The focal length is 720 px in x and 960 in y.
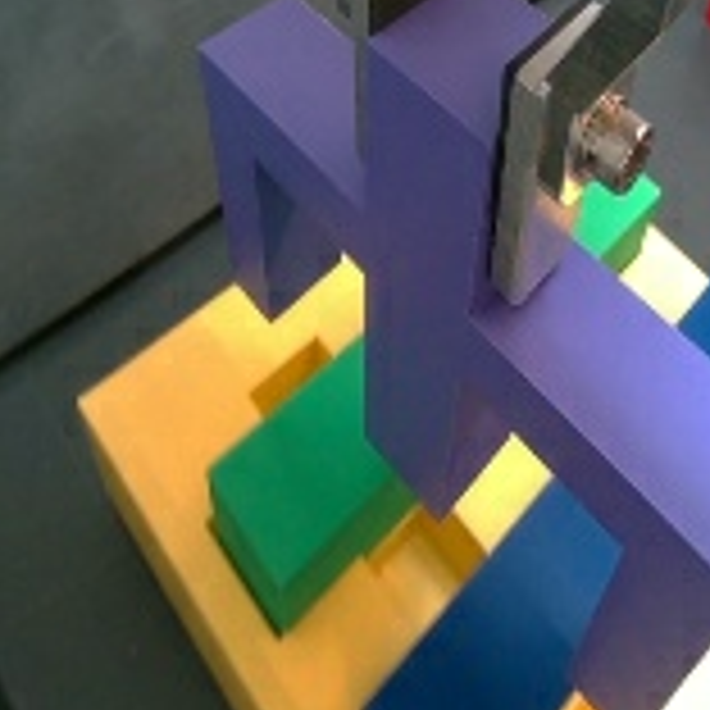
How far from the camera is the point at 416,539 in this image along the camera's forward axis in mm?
267

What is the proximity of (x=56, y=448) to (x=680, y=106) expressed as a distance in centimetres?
39.7

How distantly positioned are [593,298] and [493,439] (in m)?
0.057

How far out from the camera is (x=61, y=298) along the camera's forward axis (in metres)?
0.335

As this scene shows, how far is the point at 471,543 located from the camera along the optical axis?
244mm

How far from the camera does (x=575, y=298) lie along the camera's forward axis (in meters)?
0.146

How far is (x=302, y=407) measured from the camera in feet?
0.756

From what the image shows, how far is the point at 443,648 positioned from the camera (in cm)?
19.5

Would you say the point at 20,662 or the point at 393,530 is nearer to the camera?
the point at 393,530

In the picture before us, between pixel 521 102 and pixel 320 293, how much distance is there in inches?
7.20

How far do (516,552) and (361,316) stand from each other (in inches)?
4.04

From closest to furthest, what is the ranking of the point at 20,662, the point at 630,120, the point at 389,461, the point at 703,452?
the point at 630,120 < the point at 703,452 < the point at 389,461 < the point at 20,662

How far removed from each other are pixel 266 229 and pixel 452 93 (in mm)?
94

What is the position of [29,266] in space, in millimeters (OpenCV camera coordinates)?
(-144, -30, 327)

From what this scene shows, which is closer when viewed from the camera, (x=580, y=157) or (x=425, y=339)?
(x=580, y=157)

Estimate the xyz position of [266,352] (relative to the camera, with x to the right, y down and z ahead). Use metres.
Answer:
(-0.033, -0.001, 0.272)

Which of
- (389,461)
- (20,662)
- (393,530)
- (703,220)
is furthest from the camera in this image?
(703,220)

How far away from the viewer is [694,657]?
0.436 feet

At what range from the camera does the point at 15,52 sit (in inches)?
12.56

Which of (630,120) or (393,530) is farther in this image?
(393,530)

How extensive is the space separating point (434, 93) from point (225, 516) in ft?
0.434

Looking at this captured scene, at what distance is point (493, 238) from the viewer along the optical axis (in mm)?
133

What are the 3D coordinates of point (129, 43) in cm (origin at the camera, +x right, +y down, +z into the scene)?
(-10.6, -11.1, 34.4)
